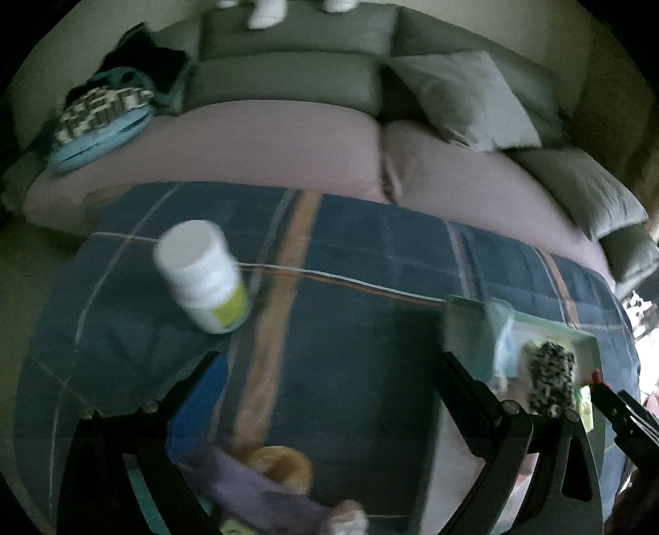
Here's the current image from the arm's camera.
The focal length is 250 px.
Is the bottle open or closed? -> Closed
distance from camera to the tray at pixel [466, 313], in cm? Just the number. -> 22.6
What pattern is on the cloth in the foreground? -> It has a plaid pattern of brown and pale lines.
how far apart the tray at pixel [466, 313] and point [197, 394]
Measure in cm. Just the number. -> 23.8
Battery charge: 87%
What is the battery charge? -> 87%
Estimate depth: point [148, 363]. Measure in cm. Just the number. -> 18.6
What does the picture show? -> Two black grippers reach over a plaid-covered surface holding a bottle, a tray and other small items, with a cushioned sofa behind.
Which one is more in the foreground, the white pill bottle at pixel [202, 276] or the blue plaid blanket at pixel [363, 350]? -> white pill bottle
